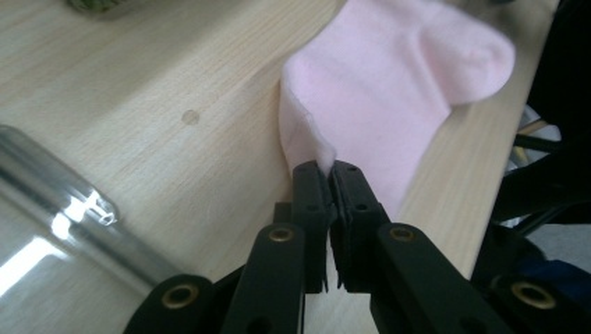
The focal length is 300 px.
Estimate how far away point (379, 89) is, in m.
0.16
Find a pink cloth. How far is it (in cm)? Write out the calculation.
Location: (403, 59)
Opposite edges: (317, 38), (434, 132)
Span in pixels = √((434 − 317)² + (132 − 38)²) = 150 px
Actual span ≈ 8.2 cm
Distance from the camera = focal length × actual span ÷ span in pixels = 300 × 8.2 ÷ 150 = 16.4 cm
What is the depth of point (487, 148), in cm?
18.9
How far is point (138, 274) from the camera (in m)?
0.09
